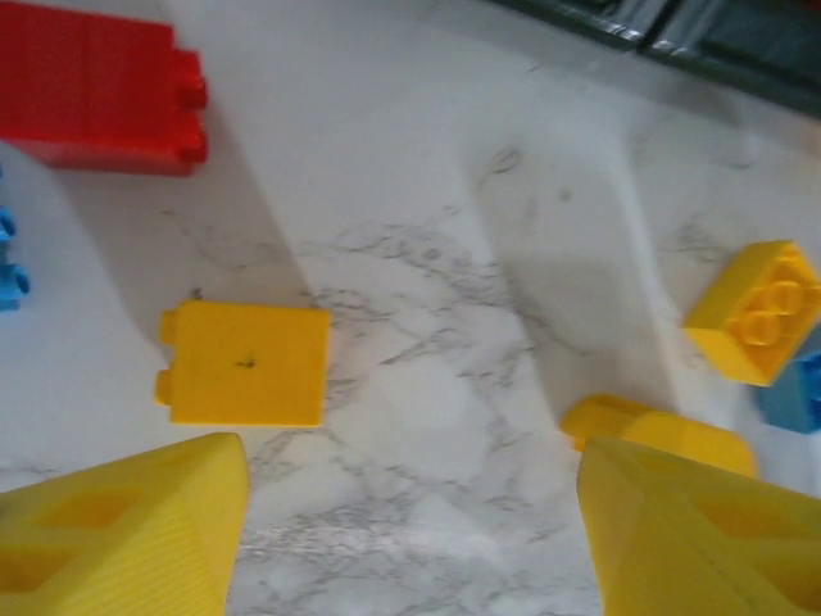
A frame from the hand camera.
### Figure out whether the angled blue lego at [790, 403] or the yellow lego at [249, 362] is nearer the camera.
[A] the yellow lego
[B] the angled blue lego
A

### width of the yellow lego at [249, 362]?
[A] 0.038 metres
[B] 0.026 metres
A

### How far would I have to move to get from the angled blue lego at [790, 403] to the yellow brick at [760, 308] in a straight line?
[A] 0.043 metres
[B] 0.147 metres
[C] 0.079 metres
A

